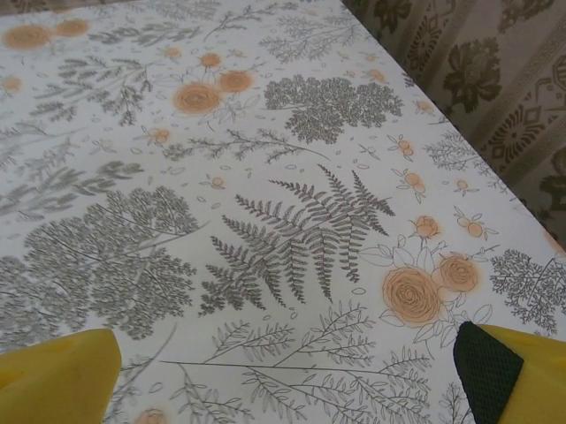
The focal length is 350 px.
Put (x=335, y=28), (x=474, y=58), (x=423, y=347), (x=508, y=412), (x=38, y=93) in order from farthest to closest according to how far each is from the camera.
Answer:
(x=335, y=28), (x=474, y=58), (x=38, y=93), (x=423, y=347), (x=508, y=412)

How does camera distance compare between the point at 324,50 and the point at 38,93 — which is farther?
the point at 324,50

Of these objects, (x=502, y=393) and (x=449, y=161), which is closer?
(x=502, y=393)

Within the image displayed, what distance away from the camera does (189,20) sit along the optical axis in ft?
1.199

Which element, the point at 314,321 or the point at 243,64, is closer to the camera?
the point at 314,321

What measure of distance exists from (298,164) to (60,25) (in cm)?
28.3

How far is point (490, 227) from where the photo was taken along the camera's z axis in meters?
0.266

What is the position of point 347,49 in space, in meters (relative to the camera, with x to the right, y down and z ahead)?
(0.066, -0.174, 0.367)

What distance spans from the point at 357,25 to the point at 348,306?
0.327 metres

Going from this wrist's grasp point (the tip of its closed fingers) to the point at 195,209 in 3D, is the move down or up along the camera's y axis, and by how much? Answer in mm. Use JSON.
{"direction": "up", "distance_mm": 37}

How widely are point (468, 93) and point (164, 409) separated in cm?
36.6

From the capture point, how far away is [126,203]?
244mm

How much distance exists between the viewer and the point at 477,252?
0.831 ft

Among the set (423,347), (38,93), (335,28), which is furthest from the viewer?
(335,28)

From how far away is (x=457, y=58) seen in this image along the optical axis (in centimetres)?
33.8

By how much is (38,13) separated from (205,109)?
21.5 centimetres

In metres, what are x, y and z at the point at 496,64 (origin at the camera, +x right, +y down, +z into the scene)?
(0.187, -0.130, 0.303)

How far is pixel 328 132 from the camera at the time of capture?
11.90 inches

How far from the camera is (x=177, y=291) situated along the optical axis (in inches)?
8.50

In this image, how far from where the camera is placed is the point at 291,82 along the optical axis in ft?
1.084

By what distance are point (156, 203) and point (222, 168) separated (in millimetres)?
57

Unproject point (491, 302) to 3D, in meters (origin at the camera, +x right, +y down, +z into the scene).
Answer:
(0.140, 0.062, 0.233)

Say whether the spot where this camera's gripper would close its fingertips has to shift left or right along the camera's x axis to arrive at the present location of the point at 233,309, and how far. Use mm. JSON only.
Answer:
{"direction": "left", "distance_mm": 33}

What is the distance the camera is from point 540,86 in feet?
0.893

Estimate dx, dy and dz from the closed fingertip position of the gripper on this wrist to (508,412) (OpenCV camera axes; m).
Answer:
(0.047, 0.008, -0.019)

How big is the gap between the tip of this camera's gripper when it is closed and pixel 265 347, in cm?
12.0
